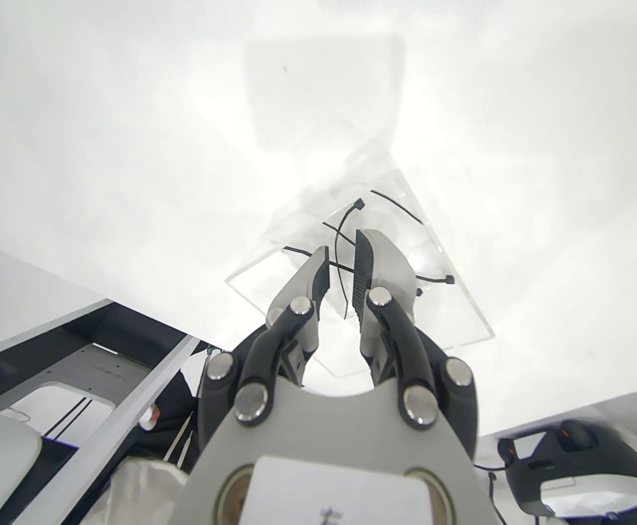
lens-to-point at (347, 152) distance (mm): 108
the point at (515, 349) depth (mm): 165
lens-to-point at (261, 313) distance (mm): 180
